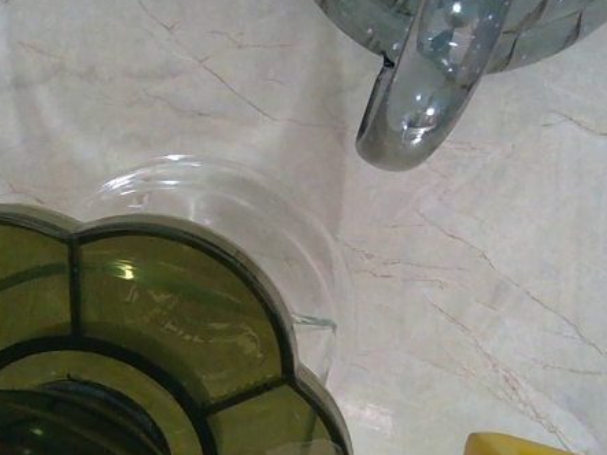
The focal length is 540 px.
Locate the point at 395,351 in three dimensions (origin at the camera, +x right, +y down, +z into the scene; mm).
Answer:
(33, 45, 195)

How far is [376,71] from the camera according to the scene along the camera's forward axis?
17.9cm

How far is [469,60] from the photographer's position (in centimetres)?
9.8

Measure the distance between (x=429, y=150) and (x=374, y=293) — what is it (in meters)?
0.085

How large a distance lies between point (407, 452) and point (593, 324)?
0.081 meters

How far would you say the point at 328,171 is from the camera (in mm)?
185

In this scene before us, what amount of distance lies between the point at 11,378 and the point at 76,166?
11.0 cm

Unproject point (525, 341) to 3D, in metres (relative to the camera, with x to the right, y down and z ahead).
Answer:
(0.078, 0.041, 0.192)

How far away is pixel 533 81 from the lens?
17.8cm

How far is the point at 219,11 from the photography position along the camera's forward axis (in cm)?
17.7

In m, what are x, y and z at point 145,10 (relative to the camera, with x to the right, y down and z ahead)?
(-0.052, -0.071, 0.178)

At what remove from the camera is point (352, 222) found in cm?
18.8

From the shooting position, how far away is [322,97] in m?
0.181

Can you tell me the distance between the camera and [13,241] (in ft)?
0.291

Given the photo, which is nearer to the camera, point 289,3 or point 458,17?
point 458,17

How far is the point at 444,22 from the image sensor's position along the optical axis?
0.317 ft

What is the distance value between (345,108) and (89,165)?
91 millimetres

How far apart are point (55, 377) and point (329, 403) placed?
0.050 meters

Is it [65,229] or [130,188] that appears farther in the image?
[130,188]

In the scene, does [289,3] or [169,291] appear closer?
[169,291]
